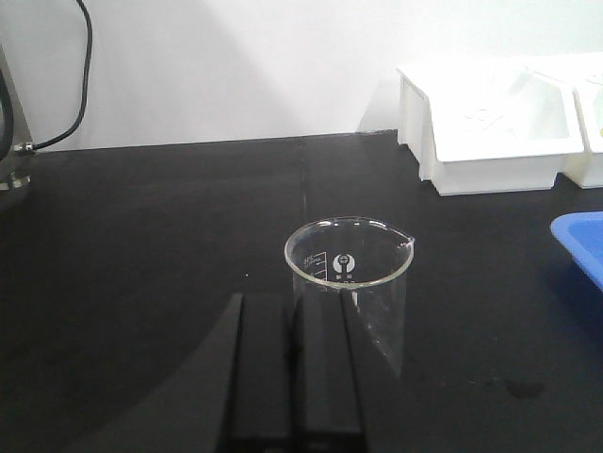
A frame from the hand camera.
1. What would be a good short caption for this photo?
Gripper approaching a glass beaker
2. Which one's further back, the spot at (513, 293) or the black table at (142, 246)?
black table at (142, 246)
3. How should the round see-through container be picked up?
Gently, because it looks breakable
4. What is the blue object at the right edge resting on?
The black tabletop
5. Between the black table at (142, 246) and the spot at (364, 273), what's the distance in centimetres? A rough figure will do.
28
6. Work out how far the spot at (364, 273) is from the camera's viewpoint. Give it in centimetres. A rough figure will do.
31
